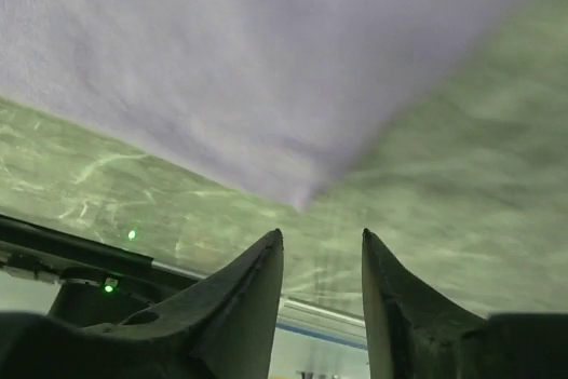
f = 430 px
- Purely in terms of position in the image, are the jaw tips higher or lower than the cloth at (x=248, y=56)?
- The jaw tips are lower in the image.
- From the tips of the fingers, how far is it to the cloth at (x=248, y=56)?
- That's about 6.6 cm.
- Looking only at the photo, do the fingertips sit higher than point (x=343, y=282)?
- Yes.
